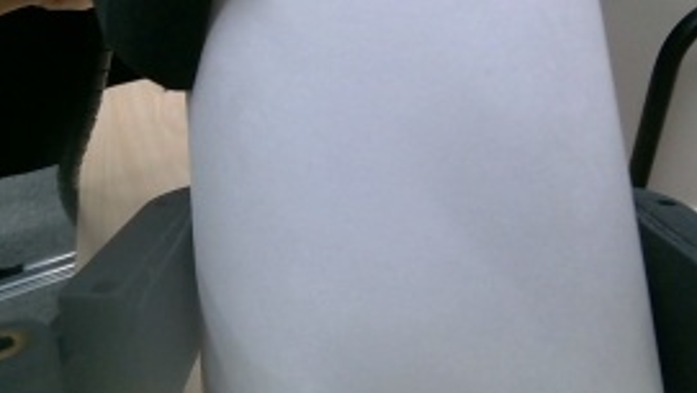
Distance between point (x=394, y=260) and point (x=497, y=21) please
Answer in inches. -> Around 1.0 inches.
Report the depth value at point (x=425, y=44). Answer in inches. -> Depth: 2.0 inches.
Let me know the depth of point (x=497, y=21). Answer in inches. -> That's 2.1 inches.
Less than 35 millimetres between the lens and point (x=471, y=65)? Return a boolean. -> false
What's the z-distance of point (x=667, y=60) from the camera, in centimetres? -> About 14.3 centimetres from the camera.
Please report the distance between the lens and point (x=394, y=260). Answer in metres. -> Estimated at 0.052 metres.
